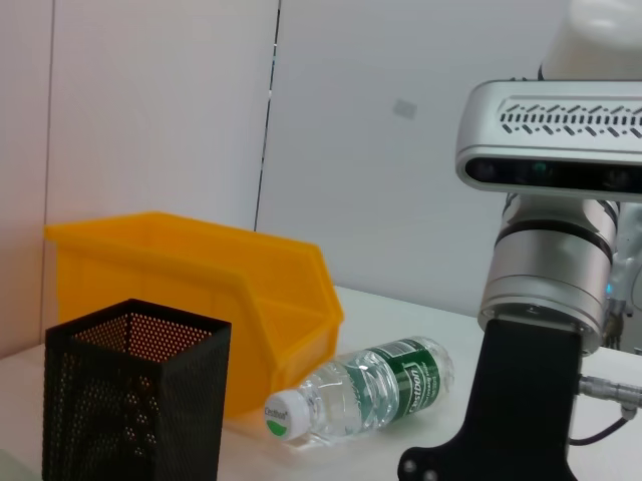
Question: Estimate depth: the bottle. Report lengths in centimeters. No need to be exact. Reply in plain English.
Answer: It's about 44 cm away.

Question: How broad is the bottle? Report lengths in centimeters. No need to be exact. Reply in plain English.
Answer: Approximately 6 cm.

